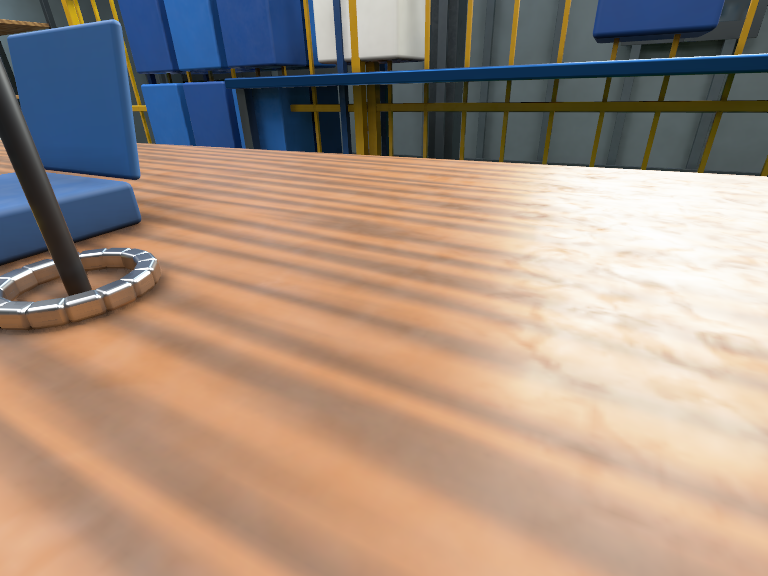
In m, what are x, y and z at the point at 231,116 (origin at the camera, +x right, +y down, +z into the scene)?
(-0.882, -0.992, 2.332)

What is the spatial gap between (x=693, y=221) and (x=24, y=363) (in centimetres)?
58.5

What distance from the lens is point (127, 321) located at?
0.901ft

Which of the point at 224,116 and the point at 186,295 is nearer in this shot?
the point at 186,295

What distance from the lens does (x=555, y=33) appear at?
9.901 feet

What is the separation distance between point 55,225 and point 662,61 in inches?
64.98

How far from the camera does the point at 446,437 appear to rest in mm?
177

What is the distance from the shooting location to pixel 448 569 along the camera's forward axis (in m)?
0.129

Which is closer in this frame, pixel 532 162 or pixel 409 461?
pixel 409 461

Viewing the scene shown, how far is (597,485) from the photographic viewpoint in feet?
0.507

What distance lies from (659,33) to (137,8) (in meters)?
2.627

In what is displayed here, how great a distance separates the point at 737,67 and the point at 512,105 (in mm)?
744

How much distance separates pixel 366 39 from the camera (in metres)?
1.854

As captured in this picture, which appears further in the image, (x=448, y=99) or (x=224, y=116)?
(x=448, y=99)

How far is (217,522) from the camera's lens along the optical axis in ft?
0.477

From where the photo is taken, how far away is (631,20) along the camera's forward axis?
1.430 metres

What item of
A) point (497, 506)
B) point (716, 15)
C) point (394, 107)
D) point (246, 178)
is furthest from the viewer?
point (394, 107)

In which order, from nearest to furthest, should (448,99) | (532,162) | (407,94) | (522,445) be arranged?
1. (522,445)
2. (448,99)
3. (532,162)
4. (407,94)

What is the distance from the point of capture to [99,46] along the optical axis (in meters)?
0.426

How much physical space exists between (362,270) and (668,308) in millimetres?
222

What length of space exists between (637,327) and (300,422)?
0.690ft

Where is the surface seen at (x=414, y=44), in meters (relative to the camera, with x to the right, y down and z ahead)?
(0.147, -1.172, 1.941)

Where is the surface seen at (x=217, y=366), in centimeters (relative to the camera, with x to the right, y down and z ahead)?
(-9.4, 4.4, 22.7)
